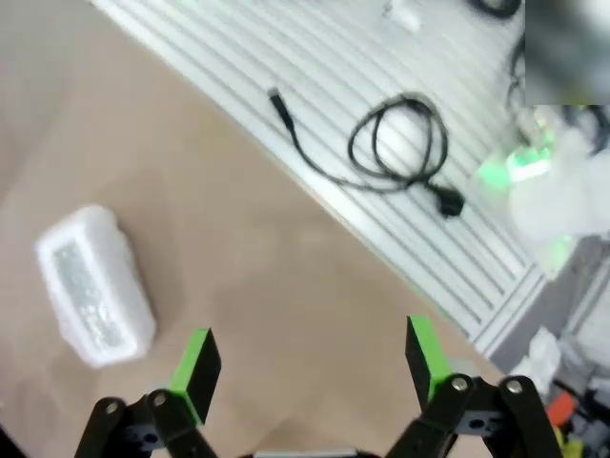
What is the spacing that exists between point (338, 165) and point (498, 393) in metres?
0.414

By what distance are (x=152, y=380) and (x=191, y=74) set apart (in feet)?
1.385

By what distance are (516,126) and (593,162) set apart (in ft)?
0.553

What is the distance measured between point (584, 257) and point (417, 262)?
1204mm

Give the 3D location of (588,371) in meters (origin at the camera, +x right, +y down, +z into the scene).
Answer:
(1.234, 0.602, 1.072)

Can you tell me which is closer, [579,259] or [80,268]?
[80,268]

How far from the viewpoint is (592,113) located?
0.451 m

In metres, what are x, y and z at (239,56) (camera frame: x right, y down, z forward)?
(-0.102, -0.267, 0.468)

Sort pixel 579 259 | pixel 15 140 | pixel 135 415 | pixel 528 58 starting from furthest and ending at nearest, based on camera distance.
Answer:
pixel 579 259 → pixel 528 58 → pixel 15 140 → pixel 135 415

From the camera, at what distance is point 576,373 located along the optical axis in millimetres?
1095

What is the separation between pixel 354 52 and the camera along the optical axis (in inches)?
18.70

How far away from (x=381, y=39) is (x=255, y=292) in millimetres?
423

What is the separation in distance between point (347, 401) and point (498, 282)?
0.310 meters

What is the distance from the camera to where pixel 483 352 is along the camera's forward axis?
483 mm

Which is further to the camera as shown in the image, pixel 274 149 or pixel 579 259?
pixel 579 259

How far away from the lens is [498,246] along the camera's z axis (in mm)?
483

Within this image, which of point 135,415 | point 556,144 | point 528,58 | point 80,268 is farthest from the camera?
point 528,58

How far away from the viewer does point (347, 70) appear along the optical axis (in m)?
0.474

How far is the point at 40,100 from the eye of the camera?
329 mm

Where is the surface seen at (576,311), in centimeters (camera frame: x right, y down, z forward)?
(113.2, 32.4, 112.5)

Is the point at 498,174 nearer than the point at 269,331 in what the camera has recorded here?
No

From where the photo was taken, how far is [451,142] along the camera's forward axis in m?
0.478

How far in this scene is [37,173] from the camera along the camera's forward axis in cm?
33.0
